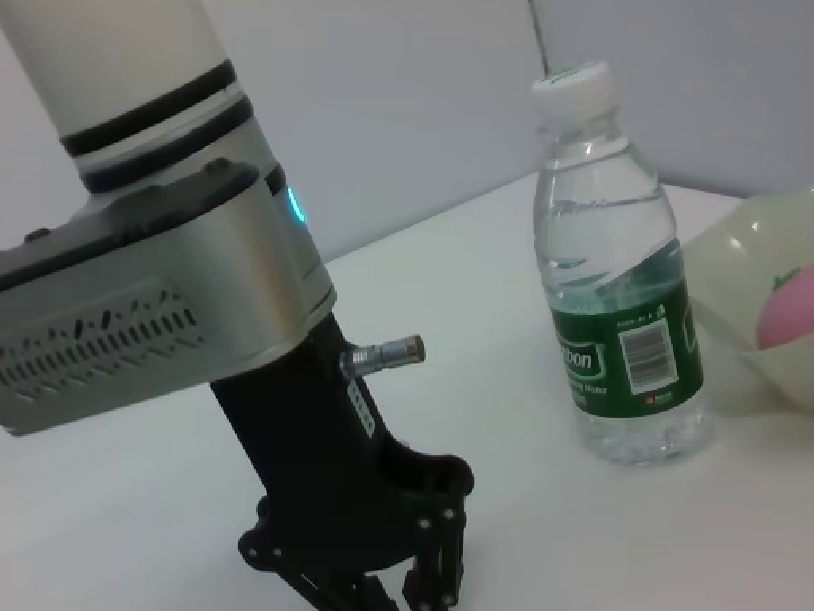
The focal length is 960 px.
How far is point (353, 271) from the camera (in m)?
0.849
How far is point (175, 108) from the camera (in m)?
0.266
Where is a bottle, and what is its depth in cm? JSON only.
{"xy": [606, 247], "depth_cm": 39.5}
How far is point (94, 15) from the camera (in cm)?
25.3
